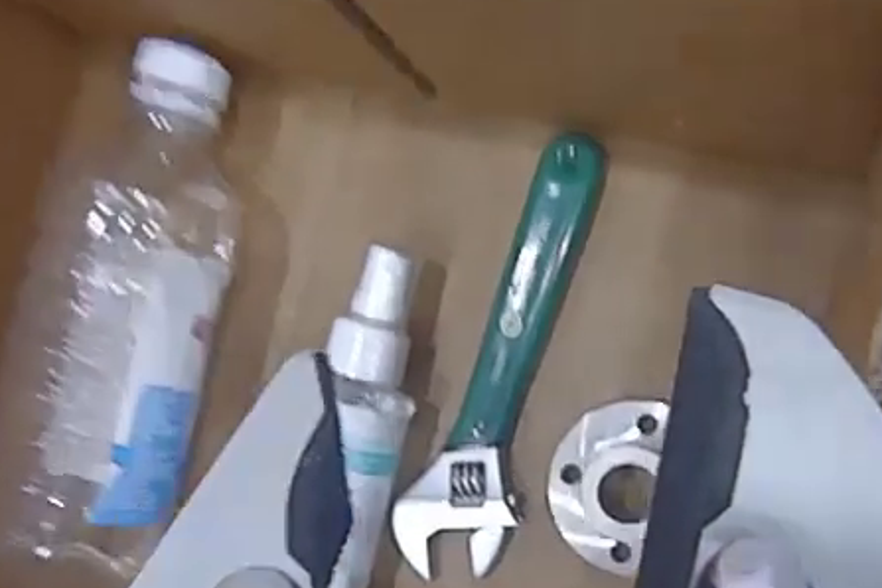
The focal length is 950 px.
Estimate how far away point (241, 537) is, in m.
0.100
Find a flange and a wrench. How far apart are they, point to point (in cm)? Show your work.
Flange: at (600, 482), depth ≈ 30.4 cm
Wrench: at (504, 362), depth ≈ 30.9 cm
Difference in the image plane ≈ 4.9 cm
Depth difference = 30.9 - 30.4 = 0.5 cm
Distance = sqrt(difference in the image plane^2 + depth difference^2) = sqrt(4.9^2 + 0.5^2) = 4.9 cm
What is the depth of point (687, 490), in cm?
10.9
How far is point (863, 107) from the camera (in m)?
0.221
